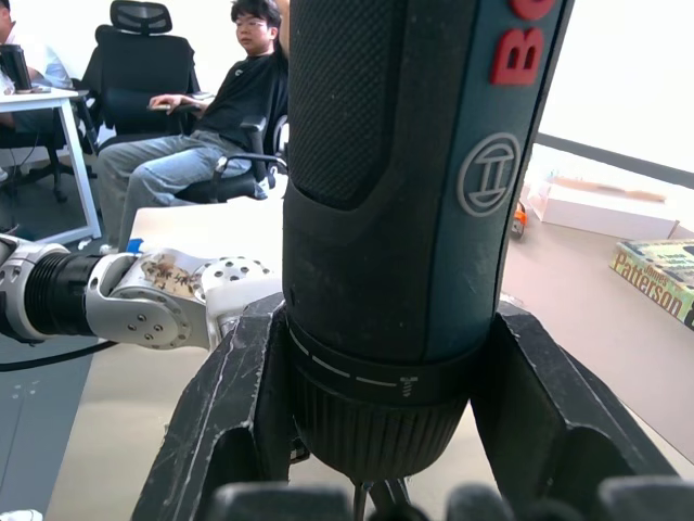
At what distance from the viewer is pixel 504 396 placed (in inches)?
2.79

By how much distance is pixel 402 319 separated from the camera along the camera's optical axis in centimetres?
6.3

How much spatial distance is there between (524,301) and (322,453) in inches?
15.91

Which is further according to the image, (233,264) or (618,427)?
(233,264)

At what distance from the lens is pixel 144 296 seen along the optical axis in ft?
0.875

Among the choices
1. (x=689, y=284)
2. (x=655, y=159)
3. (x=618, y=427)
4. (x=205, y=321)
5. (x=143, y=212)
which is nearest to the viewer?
(x=618, y=427)

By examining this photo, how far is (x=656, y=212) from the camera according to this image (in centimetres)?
58.3

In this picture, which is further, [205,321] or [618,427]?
[205,321]

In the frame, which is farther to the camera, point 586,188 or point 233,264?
point 586,188

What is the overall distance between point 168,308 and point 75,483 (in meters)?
0.116

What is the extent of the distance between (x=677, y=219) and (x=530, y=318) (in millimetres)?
654

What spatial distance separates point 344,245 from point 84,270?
0.275 meters

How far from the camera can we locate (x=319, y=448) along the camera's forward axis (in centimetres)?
8.5

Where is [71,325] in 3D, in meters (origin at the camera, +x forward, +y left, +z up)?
(0.282, 0.182, -0.042)

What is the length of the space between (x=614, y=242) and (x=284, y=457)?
0.648 m

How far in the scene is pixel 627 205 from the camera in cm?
60.0

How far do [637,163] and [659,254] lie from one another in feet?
1.584

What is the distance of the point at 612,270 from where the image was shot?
20.21 inches

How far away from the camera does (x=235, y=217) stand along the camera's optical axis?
62.6cm

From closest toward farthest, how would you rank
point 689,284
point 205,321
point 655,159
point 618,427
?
point 618,427 → point 205,321 → point 689,284 → point 655,159

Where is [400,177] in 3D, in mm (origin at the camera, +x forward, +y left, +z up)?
(56, -7, 11)

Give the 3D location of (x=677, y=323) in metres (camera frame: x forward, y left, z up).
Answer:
(0.413, -0.326, -0.061)

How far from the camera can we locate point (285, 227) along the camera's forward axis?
0.070 m
